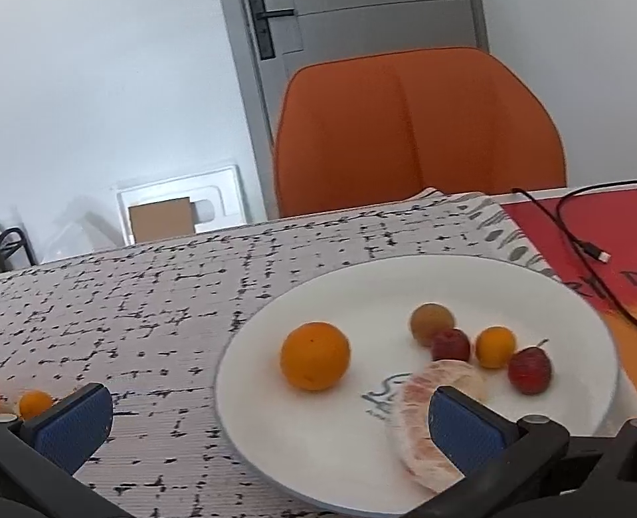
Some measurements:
<question>How far does the spot at pixel (542, 327) lie from the point of view of this shot? Reply in plain English.</question>
<answer>The spot at pixel (542, 327) appears at a camera distance of 0.3 m.</answer>
<question>From this vantage point, how far off is the spot at pixel (61, 82)? Reply in plain English.</question>
<answer>The spot at pixel (61, 82) lies at roughly 1.6 m from the camera.</answer>
<question>Need the closer of the spot at pixel (180, 25) and the spot at pixel (394, 369) to the camera. Reply in plain English.</question>
<answer>In this photo, of the spot at pixel (180, 25) and the spot at pixel (394, 369), the one closer to the camera is the spot at pixel (394, 369).</answer>
<question>I'd like the distance from the camera to the spot at pixel (145, 149). Reply in plain English.</question>
<answer>The range from the camera to the spot at pixel (145, 149) is 1.7 m.</answer>
<question>At what distance from the camera does the spot at pixel (220, 299) appear? Reply in plain English.</question>
<answer>The z-distance from the camera to the spot at pixel (220, 299) is 0.4 m.</answer>
<question>How far off is the spot at pixel (171, 48) from whoever took this picture? Reply in plain English.</question>
<answer>The z-distance from the camera to the spot at pixel (171, 48) is 1.6 m.</answer>
